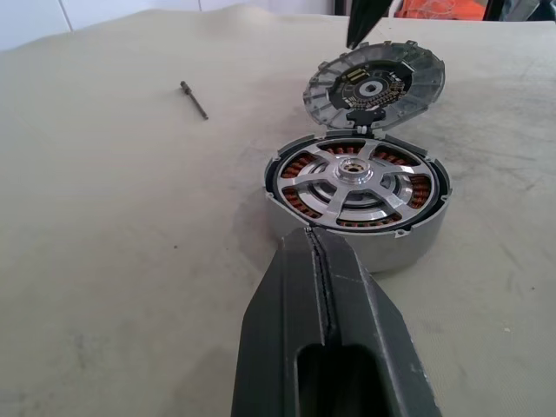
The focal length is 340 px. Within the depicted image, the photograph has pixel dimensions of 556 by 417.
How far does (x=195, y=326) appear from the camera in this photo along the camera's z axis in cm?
14.2

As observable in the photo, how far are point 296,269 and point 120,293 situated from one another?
11.7cm

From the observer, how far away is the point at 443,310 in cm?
14.4

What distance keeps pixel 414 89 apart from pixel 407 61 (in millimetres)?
27

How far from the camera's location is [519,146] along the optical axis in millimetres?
244

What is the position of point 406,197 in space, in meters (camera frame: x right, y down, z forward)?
(0.064, -0.007, 0.167)

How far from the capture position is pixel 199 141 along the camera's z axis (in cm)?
26.4

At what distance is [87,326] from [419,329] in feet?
0.45

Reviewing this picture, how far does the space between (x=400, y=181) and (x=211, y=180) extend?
4.59 inches

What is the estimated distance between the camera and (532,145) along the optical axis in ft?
0.80

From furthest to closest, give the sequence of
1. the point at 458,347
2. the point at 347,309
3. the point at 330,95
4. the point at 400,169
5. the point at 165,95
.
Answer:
the point at 165,95, the point at 330,95, the point at 400,169, the point at 458,347, the point at 347,309

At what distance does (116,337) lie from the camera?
0.14 m

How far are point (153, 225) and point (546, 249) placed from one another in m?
0.21

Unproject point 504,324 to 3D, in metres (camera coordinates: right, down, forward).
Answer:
(0.094, 0.047, 0.138)

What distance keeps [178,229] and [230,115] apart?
5.70 inches

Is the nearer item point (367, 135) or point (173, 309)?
point (173, 309)

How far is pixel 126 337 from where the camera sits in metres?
0.14

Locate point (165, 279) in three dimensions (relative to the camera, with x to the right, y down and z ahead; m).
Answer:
(-0.053, 0.032, 0.162)

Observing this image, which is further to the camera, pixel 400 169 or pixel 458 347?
pixel 400 169

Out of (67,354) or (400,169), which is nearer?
(67,354)

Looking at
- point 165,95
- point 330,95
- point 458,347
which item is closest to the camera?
point 458,347

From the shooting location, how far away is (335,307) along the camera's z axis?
0.06m

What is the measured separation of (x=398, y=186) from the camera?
0.17 m
